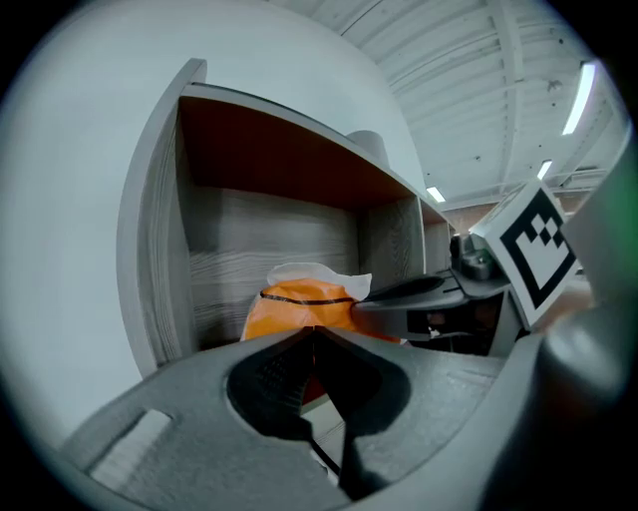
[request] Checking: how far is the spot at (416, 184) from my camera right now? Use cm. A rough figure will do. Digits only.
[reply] 55
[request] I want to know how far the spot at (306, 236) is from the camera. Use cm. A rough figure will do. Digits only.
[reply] 25
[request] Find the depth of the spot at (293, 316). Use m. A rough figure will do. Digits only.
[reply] 0.13
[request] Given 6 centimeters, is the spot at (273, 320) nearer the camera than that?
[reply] no
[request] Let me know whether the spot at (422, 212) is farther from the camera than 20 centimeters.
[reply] yes
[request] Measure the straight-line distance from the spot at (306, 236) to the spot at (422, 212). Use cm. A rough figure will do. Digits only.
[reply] 28
